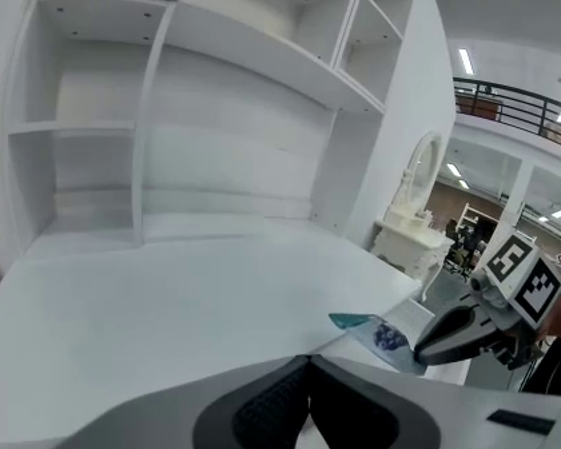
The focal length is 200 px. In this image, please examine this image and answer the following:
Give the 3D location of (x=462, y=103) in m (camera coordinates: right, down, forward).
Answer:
(3.495, -2.619, 2.893)

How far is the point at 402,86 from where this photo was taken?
1005 mm

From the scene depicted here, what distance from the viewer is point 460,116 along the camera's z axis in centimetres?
279.9

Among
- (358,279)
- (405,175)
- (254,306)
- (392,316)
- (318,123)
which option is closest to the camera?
(254,306)

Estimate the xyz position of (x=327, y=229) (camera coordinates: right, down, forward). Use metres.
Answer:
(0.209, 0.018, 0.882)

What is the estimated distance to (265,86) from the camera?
65.7cm

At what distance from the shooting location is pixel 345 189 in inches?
31.76

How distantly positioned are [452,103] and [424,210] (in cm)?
117.7

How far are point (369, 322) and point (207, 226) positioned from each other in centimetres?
50.4

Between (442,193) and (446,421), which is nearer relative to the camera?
(446,421)

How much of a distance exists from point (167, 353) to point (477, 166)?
19.718 feet

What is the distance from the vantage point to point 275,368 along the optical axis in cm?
8.4

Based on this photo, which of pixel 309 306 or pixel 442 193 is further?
pixel 442 193

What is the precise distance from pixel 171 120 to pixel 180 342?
1.974 ft

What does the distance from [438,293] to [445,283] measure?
0.663 m

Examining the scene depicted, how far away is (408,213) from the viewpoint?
1.533 metres

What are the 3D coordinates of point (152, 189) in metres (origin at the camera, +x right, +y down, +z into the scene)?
(-0.395, -0.118, 0.593)

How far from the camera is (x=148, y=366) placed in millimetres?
179

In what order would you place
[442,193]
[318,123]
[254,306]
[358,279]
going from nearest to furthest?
1. [254,306]
2. [358,279]
3. [318,123]
4. [442,193]

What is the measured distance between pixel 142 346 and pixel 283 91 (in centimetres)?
82.4

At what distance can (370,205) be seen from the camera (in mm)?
1297

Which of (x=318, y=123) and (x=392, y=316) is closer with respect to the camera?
(x=392, y=316)

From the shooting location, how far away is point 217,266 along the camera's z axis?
411mm
